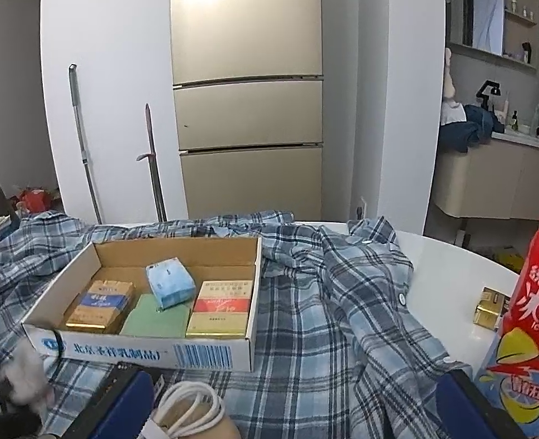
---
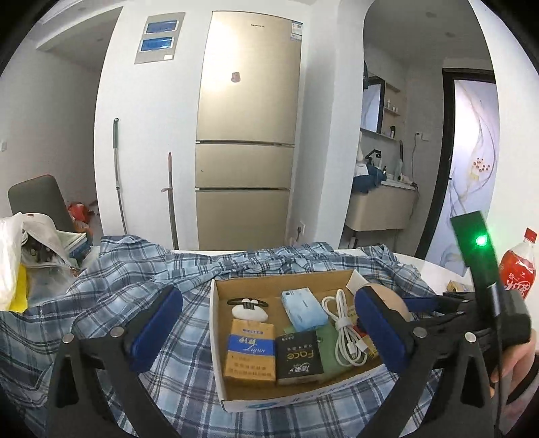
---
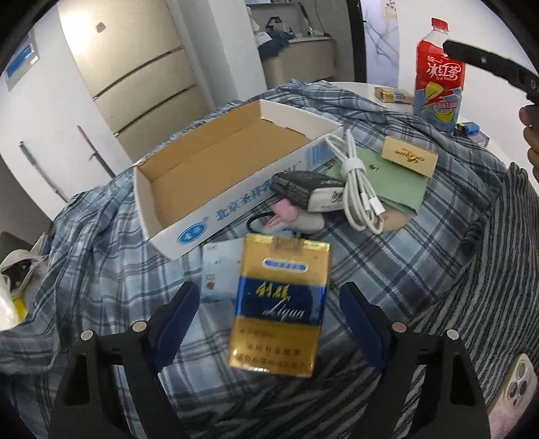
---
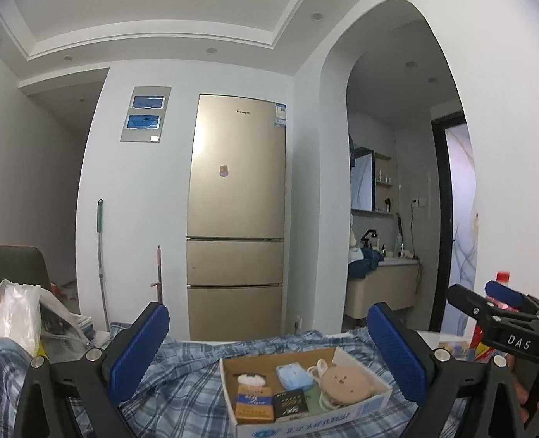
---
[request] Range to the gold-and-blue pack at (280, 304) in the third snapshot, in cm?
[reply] It's about 10.2cm away.
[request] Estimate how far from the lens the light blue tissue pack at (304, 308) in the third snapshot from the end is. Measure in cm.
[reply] Looks like 26.2cm.
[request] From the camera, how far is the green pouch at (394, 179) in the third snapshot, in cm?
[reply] Estimated at 16.7cm.
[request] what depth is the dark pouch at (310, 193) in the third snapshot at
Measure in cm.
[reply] Around 14.9cm.
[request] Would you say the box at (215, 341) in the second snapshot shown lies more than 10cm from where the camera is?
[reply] Yes.
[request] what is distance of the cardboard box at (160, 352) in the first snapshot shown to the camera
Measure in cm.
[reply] 26.8cm from the camera.
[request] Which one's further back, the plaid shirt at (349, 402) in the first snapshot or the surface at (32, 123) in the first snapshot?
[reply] It would be the surface at (32, 123) in the first snapshot.
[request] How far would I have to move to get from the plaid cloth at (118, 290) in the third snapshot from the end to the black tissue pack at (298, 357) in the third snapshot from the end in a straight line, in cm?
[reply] About 27.6cm, straight-line.
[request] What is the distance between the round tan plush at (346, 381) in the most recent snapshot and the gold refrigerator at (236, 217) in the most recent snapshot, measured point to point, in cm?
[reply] Straight line: 103.0cm.
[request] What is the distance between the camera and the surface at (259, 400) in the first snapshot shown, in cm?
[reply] 24.7cm, roughly.
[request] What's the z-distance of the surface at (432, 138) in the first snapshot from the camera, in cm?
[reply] Close to 127.6cm.
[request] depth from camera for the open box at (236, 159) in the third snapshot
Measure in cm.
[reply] Around 27.8cm.
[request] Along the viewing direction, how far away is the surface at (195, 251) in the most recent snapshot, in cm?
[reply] About 117.2cm from the camera.
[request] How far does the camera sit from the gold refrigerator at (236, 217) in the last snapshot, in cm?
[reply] It's 124.2cm away.
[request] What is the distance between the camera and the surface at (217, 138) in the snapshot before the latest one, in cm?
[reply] The camera is 32.2cm from the surface at (217, 138) in the snapshot before the latest one.
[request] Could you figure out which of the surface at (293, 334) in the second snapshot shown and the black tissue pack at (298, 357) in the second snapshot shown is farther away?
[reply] Looks like the surface at (293, 334) in the second snapshot shown.
